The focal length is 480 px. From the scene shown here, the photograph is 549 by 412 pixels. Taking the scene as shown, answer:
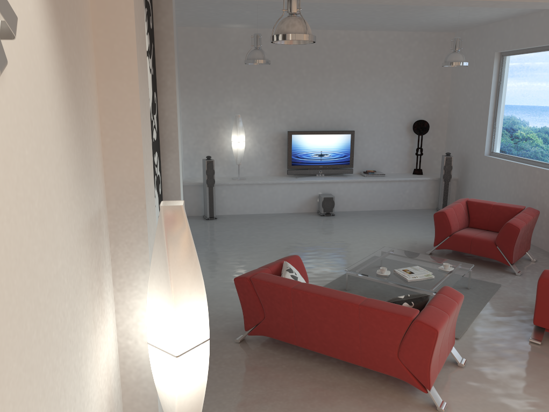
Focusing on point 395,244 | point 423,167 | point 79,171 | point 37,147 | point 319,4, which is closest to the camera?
point 37,147

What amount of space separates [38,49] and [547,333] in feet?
16.4

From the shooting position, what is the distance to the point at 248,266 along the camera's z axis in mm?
6494

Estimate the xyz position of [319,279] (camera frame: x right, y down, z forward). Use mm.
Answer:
(567, 931, 6048)

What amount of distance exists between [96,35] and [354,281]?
14.7 feet

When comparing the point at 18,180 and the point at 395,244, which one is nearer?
the point at 18,180

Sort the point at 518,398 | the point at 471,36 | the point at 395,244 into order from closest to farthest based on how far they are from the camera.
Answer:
the point at 518,398 < the point at 395,244 < the point at 471,36

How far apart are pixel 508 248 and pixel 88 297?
562 cm

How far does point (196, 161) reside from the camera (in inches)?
375

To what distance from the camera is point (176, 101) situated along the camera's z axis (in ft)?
16.7

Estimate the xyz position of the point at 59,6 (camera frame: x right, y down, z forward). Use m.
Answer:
(-0.80, -0.75, 1.78)

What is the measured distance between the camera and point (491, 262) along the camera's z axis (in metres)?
6.66

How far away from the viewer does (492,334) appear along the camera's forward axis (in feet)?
15.3

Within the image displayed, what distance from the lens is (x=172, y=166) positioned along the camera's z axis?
524cm

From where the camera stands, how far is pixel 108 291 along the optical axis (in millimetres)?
2474

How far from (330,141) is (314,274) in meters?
4.03

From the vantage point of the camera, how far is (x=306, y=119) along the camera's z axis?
31.6ft

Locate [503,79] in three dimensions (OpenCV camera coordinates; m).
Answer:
(3.99, -2.20, 8.29)

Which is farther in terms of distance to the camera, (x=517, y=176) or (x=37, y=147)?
(x=517, y=176)

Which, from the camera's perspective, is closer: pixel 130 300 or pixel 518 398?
pixel 130 300

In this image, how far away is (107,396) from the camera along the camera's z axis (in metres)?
2.38

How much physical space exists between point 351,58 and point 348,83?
0.48m

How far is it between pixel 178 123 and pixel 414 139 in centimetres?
627
